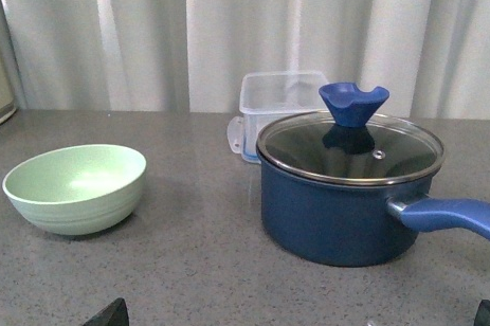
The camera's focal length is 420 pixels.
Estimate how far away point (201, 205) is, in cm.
47.3
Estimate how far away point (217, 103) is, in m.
0.754
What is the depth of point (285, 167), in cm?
35.1
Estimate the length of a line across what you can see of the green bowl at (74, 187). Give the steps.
True size ≈ 12.6 cm
Edges: (3, 189), (142, 189)
Size in the image = 142 − 3 = 139 px
